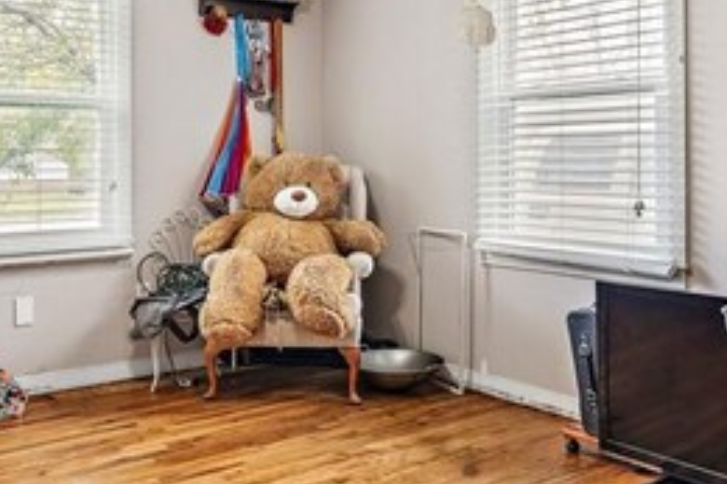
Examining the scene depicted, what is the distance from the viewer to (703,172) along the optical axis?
311 centimetres

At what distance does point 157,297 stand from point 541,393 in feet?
5.91

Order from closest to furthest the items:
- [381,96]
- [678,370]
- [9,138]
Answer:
[678,370] < [9,138] < [381,96]

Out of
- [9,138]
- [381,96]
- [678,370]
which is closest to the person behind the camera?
[678,370]

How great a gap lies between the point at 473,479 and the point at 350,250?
4.83 ft

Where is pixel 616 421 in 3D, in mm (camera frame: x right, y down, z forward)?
(872, 614, 3118)

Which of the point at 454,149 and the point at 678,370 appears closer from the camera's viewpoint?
the point at 678,370

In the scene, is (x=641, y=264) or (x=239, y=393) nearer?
(x=641, y=264)

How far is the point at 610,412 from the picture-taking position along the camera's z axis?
123 inches

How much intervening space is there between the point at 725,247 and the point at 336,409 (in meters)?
1.69

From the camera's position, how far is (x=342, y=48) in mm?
4573

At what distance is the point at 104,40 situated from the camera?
153 inches

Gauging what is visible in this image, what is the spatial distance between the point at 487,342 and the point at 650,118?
1294 mm

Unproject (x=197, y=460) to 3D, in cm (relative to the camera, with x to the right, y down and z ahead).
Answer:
(-61, 78, 307)

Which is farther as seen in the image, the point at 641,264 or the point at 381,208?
the point at 381,208

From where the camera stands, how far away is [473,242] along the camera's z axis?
3981mm

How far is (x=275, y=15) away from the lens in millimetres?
4471

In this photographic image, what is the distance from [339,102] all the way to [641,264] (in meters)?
2.00

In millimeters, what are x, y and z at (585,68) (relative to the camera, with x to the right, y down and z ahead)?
(884, -711, 3420)

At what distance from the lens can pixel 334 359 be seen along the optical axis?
4.54 meters

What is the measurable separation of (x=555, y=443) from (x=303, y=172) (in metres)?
1.71

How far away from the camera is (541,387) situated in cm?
378

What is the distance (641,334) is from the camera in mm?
3002
